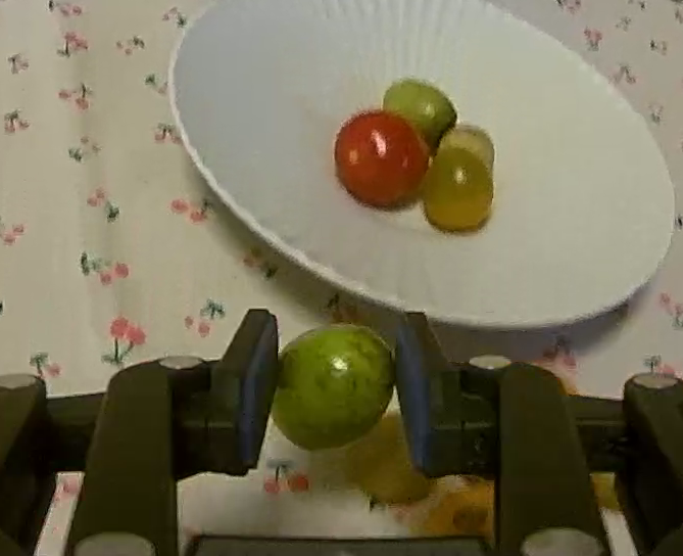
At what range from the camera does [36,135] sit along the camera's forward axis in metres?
0.29

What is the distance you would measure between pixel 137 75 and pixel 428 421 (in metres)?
0.27

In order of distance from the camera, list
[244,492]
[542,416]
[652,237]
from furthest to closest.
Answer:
1. [652,237]
2. [244,492]
3. [542,416]

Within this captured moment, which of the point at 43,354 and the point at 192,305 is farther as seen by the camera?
the point at 192,305

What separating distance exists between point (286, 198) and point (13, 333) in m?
0.11

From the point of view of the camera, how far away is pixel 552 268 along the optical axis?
0.28 metres

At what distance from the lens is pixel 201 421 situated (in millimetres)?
108

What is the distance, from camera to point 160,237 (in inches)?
10.81

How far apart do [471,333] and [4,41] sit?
24.6 centimetres

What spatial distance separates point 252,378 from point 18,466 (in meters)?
0.05

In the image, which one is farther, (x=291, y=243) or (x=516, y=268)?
(x=516, y=268)

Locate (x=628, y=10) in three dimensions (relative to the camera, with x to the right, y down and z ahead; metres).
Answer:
(0.191, -0.171, 0.454)

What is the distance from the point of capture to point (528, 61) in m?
0.36

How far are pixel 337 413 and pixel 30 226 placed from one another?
0.538 ft

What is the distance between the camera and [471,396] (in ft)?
0.36

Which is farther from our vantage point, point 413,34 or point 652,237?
point 413,34

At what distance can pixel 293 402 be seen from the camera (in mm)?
151

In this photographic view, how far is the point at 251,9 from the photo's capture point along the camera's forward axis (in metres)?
0.32

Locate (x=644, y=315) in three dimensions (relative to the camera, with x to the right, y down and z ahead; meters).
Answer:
(0.128, 0.019, 0.306)

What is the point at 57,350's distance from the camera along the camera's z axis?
9.23 inches

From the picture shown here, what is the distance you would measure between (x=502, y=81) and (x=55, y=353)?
0.24 meters

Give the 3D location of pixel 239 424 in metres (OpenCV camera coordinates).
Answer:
(-0.015, 0.022, 0.111)

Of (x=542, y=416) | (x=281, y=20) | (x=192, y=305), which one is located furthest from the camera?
(x=281, y=20)
